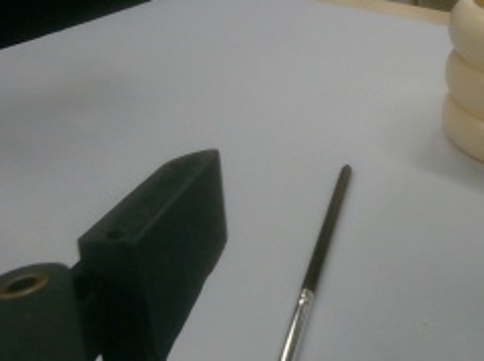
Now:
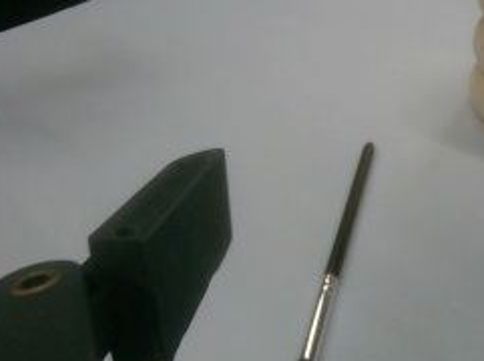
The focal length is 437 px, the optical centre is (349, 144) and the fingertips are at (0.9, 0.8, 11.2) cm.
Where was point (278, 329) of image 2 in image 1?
[254, 342]
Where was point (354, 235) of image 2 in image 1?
[330, 252]
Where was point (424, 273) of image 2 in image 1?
[398, 288]
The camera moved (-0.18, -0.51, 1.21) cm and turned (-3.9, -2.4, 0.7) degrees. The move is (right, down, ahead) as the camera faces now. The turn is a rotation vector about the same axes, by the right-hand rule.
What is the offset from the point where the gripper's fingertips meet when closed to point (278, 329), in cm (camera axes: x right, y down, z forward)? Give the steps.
Same point in image 1: (254, 342)
Lens distortion: small
Corrected for the turn = (254, 342) rotated by (3.9, 2.4, -0.7) degrees = (278, 307)
Shift in y = 307 − 329 = -22 px
Pixels from centre = 307 − 144 = 163 px
Depth = (focal length × move down − pixels from centre × move ahead) ÷ shift = (437 × (-0.51) − 163 × 1.21) ÷ (-22) = (-222.87 − 197.23) ÷ (-22) = -420.1 ÷ (-22) = 19.1 cm
Right of the camera = (x − centre x) × depth ÷ focal length = (278 − 349) × 19.1 ÷ 437 = -3.1 cm
Down from the camera = (y − centre y) × depth ÷ focal length = (329 − 144) × 19.1 ÷ 437 = 8.1 cm
From the fingertips = (right, down, depth) − fingertips = (-3.1, 8.1, 19.1) − (0.9, 0.8, 11.2) = (-4.0, 7.3, 7.9) cm
If I closed now, would that point be between the fingertips? no
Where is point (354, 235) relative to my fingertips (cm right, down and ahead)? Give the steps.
Same point in image 1: (330, 252)
Lens distortion: small
Corrected for the turn = (330, 252) rotated by (3.9, 2.4, -0.7) degrees = (350, 221)
Shift in y = 221 − 235 = -14 px
Pixels from centre = 221 − 144 = 77 px
Depth = (focal length × move down − pixels from centre × move ahead) ÷ shift = (437 × (-0.51) − 77 × 1.21) ÷ (-14) = (-222.87 − 93.17) ÷ (-14) = -316.04 ÷ (-14) = 22.6 cm
Right of the camera = (x − centre x) × depth ÷ focal length = (354 − 349) × 22.6 ÷ 437 = 0.3 cm
Down from the camera = (y − centre y) × depth ÷ focal length = (235 − 144) × 22.6 ÷ 437 = 4.7 cm
From the fingertips = (right, down, depth) − fingertips = (0.3, 4.7, 22.6) − (0.9, 0.8, 11.2) = (-0.6, 3.9, 11.4) cm
If I closed now, would that point be between the fingertips? no
